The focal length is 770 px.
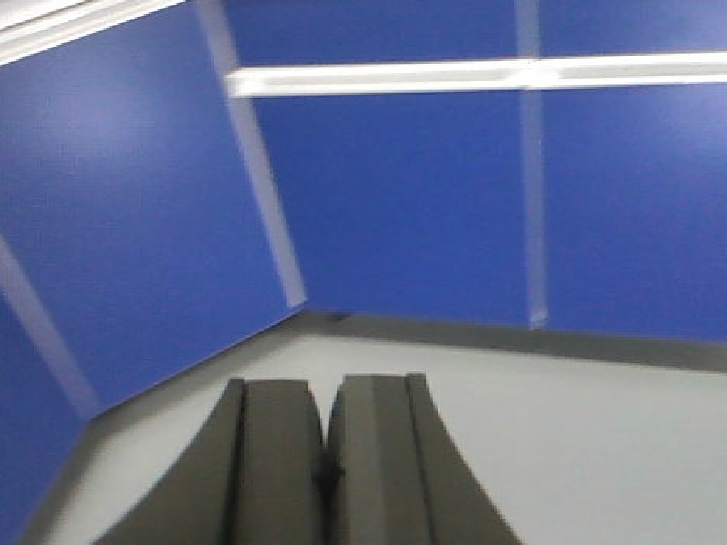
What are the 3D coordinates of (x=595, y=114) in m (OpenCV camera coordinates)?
(0.282, -0.193, 0.937)

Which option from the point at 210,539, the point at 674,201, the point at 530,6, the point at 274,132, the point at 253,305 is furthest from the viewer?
the point at 253,305

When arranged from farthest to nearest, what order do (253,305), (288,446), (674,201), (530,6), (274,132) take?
(253,305) > (274,132) > (674,201) > (530,6) > (288,446)

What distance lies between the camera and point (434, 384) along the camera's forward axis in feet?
4.152

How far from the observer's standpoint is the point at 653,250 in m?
1.057

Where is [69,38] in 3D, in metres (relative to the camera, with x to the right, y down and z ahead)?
(-0.350, -0.280, 0.883)

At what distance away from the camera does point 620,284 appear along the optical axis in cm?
111.1

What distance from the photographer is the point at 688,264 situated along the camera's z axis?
1059 mm

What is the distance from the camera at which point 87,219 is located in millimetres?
1016

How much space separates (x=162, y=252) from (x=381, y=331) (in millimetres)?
422

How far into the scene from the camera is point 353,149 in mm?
1057

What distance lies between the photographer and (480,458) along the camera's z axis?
1134 mm

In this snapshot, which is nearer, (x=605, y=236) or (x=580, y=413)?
(x=605, y=236)

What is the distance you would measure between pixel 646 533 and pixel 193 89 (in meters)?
0.822

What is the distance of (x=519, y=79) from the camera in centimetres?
93.1

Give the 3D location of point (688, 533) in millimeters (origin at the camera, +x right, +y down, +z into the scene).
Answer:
(409, 328, 1008)

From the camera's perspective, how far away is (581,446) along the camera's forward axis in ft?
3.673

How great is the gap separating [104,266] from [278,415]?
102.2 cm

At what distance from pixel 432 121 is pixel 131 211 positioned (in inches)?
16.97

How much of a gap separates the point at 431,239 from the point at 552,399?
0.307 metres

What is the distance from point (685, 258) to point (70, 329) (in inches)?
33.90

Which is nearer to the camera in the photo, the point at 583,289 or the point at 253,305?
the point at 583,289
